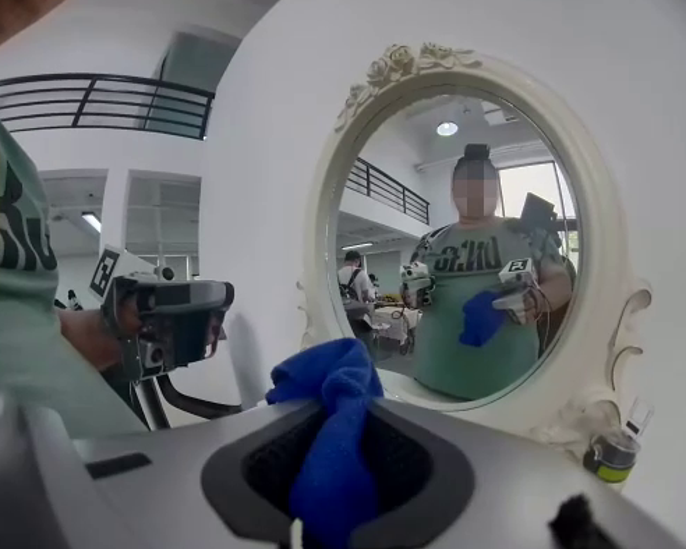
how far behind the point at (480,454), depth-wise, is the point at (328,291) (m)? 0.425 metres
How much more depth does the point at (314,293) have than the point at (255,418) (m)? 0.389 metres
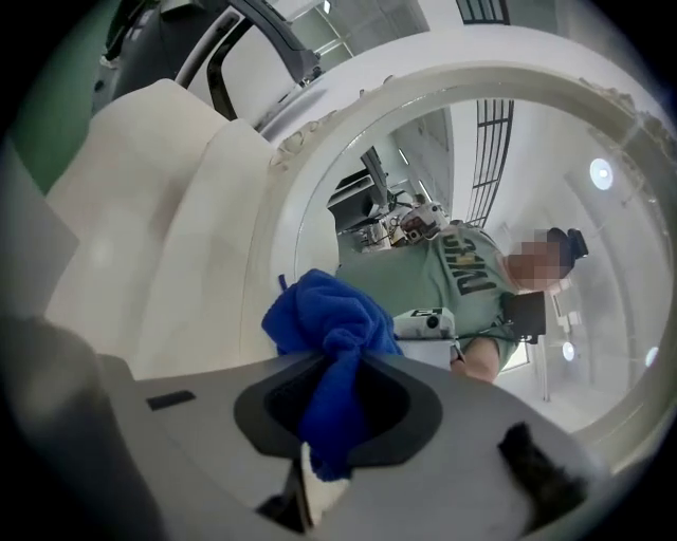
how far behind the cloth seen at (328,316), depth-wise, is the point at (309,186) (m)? 0.121 metres
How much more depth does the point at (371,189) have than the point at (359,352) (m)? 0.723 metres
